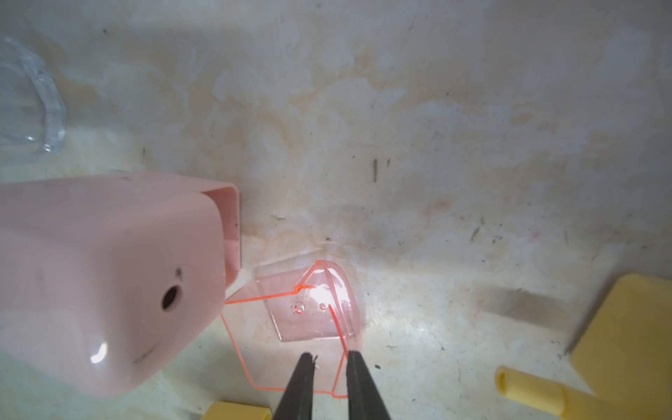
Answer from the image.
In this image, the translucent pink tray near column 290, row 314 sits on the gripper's left.
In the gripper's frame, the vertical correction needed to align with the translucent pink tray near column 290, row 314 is 2.8cm down.
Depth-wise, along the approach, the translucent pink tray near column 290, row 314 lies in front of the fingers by 4.3cm.
